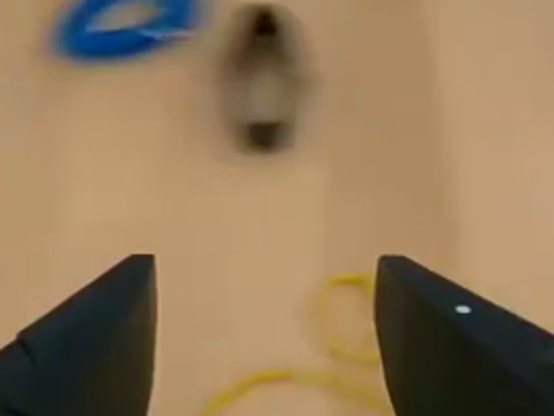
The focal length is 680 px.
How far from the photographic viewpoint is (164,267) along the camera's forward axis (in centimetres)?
22.7

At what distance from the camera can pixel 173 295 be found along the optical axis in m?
0.224

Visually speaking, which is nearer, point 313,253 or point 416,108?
point 313,253

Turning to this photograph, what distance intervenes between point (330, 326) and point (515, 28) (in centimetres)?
13.9

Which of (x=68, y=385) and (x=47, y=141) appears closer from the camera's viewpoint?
(x=68, y=385)

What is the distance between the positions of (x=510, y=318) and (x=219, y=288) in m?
0.146

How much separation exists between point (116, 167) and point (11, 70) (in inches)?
2.51

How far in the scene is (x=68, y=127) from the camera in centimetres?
24.8

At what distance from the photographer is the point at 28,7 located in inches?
10.65

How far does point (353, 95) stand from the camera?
256 mm

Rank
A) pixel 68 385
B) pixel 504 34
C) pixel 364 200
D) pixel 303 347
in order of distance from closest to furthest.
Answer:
pixel 68 385, pixel 303 347, pixel 364 200, pixel 504 34

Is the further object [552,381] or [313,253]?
[313,253]

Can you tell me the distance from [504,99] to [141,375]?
204mm

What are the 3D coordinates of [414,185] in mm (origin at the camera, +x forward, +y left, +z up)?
(241, -47, 8)

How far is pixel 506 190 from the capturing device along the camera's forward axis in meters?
0.242

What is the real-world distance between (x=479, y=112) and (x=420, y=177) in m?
0.036

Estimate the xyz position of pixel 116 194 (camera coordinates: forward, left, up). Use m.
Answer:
(0.237, 0.057, 0.005)

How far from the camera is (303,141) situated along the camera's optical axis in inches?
9.74

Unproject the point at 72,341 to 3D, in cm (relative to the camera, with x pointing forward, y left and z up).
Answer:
(7.3, 2.2, -1.4)

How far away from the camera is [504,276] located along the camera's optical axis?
0.229 meters

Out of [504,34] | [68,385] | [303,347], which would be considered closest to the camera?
[68,385]

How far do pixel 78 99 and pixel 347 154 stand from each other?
0.103 metres

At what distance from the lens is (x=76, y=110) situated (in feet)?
0.822
